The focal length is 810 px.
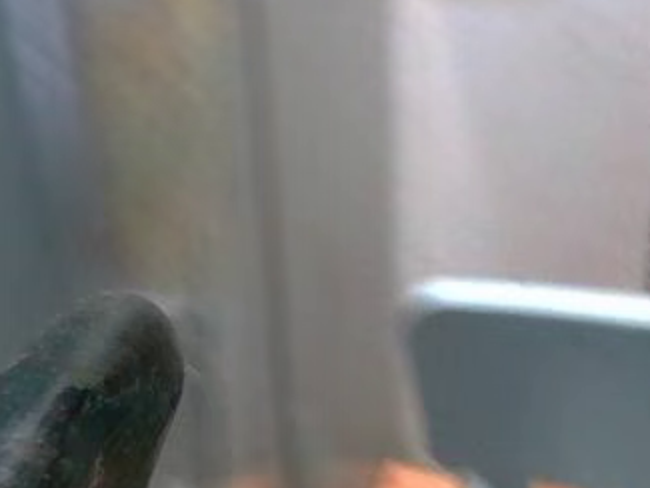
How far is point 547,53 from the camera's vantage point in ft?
2.833

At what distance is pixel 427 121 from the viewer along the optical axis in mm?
933

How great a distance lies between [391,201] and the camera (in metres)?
0.912

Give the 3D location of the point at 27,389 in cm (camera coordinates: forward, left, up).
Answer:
(7.1, 2.6, -1.3)

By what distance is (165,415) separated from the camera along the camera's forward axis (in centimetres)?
9.5

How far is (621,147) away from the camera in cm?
86.1

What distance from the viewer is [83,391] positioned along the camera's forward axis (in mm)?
73

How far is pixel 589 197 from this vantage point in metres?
0.889

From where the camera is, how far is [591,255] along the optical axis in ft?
2.982

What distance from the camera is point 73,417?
6.9 cm

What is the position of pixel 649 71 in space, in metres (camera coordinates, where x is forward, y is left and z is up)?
(0.831, -0.338, 0.180)
